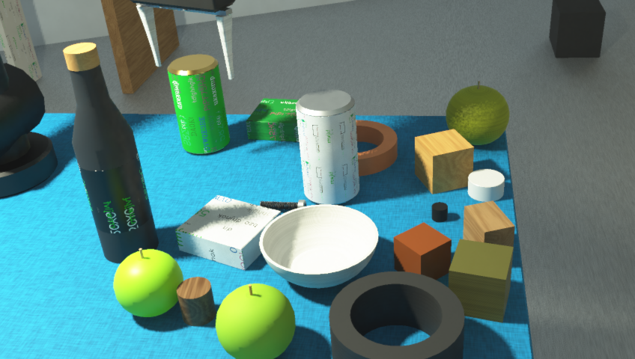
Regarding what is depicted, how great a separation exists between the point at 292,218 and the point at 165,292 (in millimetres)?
160

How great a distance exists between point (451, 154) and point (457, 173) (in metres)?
0.029

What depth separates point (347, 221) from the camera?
0.737 meters

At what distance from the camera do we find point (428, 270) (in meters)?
0.674

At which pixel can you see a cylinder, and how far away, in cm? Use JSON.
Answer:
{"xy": [486, 185], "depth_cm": 79.2}

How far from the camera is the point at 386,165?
2.883 feet

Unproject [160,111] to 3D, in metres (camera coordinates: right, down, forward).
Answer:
(-0.645, -0.282, 2.880)

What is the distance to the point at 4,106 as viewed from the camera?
85.7 centimetres

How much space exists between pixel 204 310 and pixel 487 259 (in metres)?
0.263

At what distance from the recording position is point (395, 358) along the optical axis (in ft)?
1.760

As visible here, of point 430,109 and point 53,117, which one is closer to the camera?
point 53,117

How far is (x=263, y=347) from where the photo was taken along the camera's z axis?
0.577 metres

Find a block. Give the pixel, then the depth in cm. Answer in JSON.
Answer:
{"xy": [481, 278], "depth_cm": 61.2}

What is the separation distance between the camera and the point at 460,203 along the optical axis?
0.800 meters

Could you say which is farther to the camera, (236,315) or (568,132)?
(568,132)

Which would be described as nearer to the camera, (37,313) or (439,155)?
(37,313)

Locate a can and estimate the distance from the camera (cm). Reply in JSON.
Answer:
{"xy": [328, 146], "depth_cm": 77.2}

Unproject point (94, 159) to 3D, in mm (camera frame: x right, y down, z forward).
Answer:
(-217, -19, 684)

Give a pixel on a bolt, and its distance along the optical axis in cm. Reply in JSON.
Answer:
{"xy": [283, 205], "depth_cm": 80.5}

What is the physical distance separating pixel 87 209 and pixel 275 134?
267 millimetres

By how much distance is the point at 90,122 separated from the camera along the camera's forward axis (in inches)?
26.51
